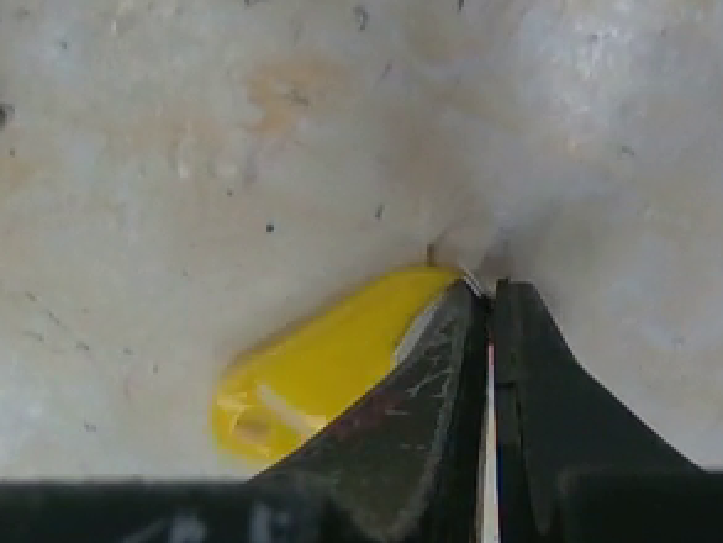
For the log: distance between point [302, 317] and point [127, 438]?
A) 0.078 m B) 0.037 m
B
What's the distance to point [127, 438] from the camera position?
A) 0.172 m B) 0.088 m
A
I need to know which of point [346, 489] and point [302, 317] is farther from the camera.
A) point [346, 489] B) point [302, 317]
B
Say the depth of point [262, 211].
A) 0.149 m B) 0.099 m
A
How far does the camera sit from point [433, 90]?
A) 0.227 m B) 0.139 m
B
